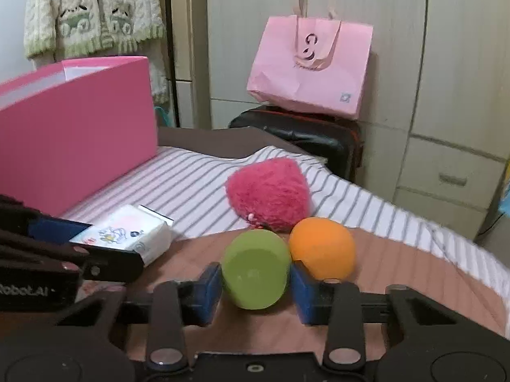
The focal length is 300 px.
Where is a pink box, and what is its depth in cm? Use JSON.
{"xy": [44, 138], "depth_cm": 19.3}
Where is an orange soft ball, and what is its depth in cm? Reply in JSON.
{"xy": [321, 243], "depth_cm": 16.0}
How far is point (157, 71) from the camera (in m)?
1.18
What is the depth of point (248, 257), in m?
0.14
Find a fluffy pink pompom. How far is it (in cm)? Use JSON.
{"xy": [267, 193], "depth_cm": 20.9}
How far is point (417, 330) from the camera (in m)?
0.06
